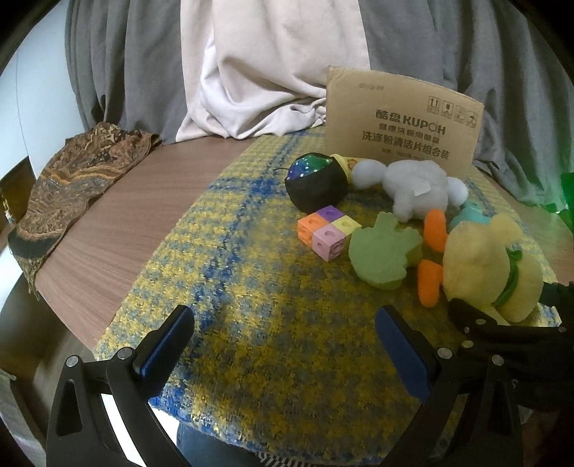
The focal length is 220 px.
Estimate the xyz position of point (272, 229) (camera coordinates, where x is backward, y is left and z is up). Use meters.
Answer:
(-0.208, 0.011, 0.014)

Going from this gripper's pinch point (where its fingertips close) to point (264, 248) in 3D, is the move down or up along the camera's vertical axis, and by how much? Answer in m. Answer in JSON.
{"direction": "up", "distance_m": 0.031}

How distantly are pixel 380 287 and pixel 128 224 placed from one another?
0.297m

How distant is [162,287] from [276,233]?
0.113 m

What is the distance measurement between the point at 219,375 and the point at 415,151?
1.096 ft

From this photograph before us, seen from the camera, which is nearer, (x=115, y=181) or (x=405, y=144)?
(x=405, y=144)

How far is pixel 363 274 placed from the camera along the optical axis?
0.148 meters

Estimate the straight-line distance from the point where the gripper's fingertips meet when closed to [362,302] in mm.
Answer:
57

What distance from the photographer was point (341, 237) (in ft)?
0.553

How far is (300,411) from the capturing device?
0.095 metres

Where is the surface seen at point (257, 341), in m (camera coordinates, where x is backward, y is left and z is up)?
(-0.128, 0.017, -0.061)

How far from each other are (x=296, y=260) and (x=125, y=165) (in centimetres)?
52.8

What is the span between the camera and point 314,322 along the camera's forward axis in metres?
0.137

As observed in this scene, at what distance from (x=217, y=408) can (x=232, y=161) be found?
13.98 inches

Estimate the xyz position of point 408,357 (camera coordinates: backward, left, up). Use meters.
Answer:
(-0.069, -0.049, -0.045)

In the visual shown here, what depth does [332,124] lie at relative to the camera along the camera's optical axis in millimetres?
266

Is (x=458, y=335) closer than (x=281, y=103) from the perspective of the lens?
Yes

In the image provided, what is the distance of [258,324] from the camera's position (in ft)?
0.452

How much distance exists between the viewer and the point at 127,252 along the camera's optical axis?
20.1 cm

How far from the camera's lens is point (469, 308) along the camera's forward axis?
0.341 feet

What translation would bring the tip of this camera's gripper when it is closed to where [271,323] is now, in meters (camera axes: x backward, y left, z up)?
(-0.007, 0.009, -0.017)

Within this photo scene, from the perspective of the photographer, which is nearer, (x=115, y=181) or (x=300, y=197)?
(x=300, y=197)

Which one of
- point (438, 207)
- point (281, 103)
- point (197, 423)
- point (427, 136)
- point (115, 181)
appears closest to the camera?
point (197, 423)

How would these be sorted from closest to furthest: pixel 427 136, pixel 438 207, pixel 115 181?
pixel 438 207, pixel 427 136, pixel 115 181

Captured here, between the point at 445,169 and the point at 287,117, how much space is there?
35.1 centimetres

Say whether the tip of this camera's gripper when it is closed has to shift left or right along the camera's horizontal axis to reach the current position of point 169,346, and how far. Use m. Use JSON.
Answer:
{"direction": "left", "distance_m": 0.049}

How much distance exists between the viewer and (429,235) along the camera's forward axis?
0.155 meters
